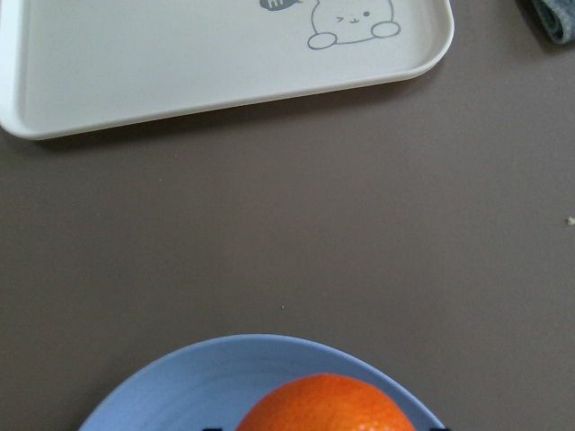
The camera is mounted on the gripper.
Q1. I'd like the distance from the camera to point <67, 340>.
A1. 253 mm

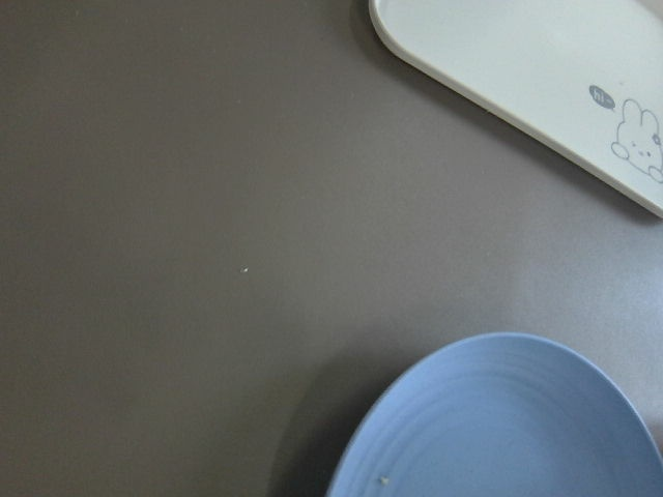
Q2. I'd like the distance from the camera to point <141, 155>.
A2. 227 mm

